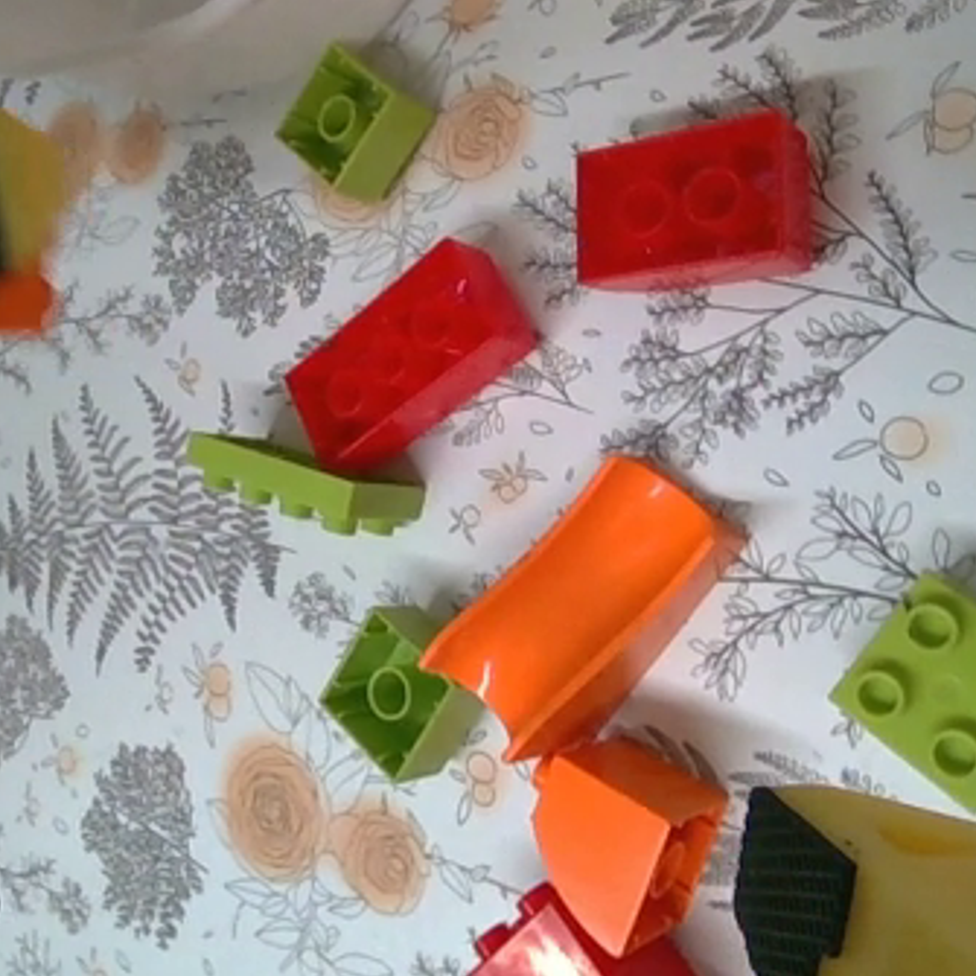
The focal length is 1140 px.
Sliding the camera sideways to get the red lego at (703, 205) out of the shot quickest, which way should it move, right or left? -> Left
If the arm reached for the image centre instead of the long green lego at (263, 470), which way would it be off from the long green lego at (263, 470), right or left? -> Right
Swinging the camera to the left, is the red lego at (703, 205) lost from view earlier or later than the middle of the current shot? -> Earlier
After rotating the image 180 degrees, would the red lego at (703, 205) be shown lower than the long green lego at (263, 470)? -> Yes
